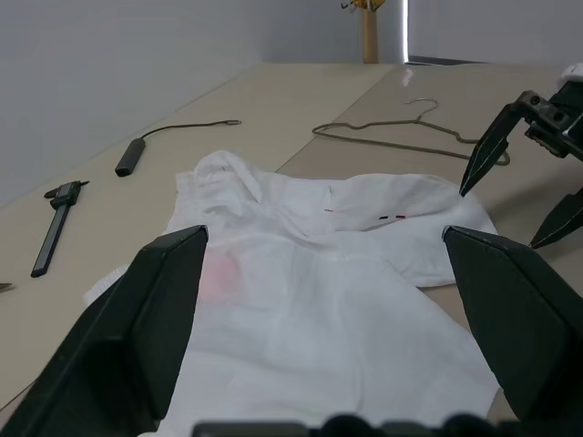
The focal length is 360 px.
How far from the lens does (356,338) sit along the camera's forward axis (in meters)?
0.265

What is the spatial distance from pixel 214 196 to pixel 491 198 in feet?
1.059

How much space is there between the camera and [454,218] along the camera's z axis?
1.130 ft

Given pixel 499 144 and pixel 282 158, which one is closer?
pixel 499 144

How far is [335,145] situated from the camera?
534 millimetres

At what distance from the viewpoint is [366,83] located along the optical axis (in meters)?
0.716

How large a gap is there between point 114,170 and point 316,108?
0.374 metres

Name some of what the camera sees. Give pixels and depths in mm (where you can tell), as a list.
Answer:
- shorts (319,281): 312 mm
- hanger (402,133)

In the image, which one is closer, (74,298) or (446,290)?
(446,290)

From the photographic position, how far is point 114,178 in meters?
0.587

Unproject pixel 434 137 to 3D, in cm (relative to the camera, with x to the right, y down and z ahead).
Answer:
(20.3, -11.6, 49.6)

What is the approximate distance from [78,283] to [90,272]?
0.055ft

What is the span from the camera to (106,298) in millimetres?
68

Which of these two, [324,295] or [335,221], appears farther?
[335,221]

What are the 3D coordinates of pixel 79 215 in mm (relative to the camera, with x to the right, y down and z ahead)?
(-303, -7, 514)

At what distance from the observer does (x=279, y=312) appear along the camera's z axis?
0.293m

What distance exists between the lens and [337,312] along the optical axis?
0.285 metres
